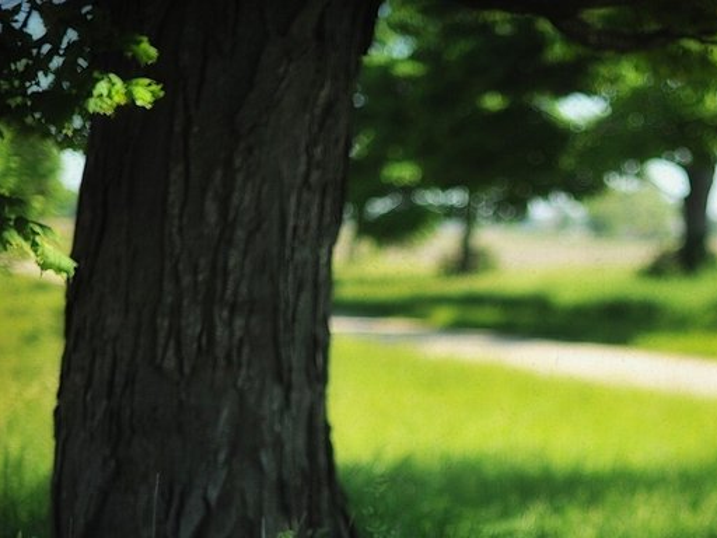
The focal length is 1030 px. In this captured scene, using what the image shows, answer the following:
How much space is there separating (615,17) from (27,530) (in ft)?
11.6

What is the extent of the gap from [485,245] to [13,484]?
111ft

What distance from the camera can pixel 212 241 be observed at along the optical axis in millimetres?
3634

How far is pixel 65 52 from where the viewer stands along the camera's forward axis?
2.96 m

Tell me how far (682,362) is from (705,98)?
29.5 feet

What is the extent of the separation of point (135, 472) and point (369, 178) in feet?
61.1

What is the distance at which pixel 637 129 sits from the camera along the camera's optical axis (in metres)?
18.7

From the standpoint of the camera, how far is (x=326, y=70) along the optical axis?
12.3 ft

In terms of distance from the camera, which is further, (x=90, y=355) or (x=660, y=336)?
(x=660, y=336)

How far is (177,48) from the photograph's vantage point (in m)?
3.62

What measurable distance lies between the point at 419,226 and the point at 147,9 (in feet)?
74.7

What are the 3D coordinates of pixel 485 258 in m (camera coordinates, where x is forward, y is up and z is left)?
(37.15, 0.38, -4.57)

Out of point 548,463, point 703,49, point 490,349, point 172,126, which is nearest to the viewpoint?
point 172,126

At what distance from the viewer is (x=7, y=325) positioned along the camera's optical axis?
42.2ft

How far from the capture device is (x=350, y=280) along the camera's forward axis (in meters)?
34.1

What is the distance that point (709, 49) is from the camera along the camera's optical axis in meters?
4.47

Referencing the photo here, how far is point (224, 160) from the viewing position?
11.9 feet

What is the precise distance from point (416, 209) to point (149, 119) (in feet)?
75.0

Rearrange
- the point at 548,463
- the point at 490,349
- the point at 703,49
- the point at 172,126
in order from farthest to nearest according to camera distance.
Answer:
1. the point at 490,349
2. the point at 548,463
3. the point at 703,49
4. the point at 172,126

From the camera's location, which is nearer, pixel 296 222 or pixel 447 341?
pixel 296 222

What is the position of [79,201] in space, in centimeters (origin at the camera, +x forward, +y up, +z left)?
(386, 26, 106)

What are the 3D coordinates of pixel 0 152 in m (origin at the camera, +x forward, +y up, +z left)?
(6.51, 0.75, 2.29)

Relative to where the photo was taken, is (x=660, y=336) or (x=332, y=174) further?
(x=660, y=336)
